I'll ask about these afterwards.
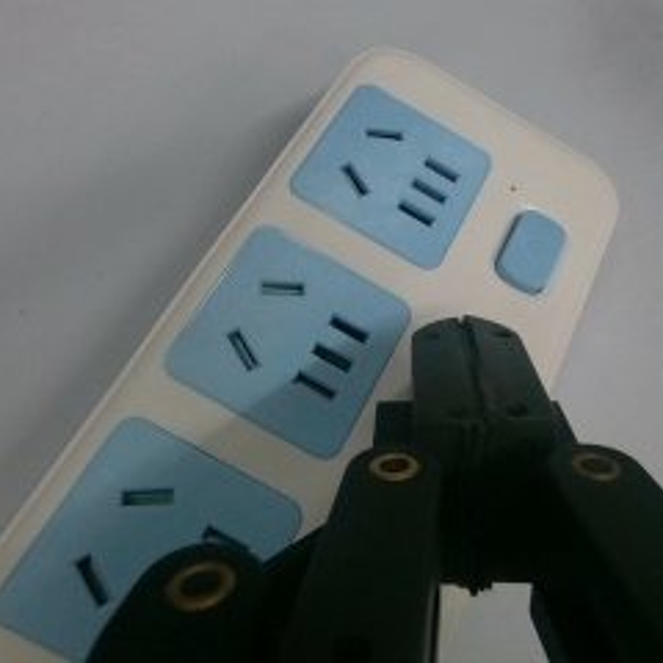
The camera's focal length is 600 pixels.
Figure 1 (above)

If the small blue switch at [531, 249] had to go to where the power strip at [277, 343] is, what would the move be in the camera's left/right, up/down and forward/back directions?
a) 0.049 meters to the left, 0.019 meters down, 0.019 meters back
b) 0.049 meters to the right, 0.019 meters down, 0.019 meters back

a)

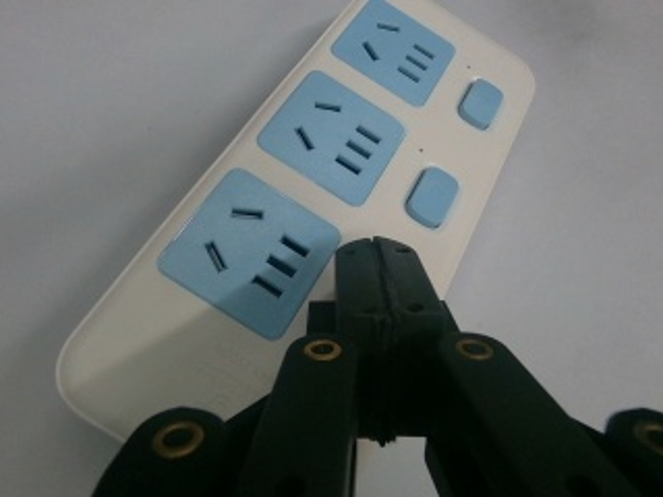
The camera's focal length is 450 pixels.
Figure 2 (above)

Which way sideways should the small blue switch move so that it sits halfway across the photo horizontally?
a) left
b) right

a)

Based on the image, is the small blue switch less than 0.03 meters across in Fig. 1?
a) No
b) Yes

b)

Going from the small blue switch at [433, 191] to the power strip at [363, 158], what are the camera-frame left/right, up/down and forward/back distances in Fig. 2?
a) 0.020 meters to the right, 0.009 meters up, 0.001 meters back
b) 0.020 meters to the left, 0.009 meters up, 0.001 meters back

b)

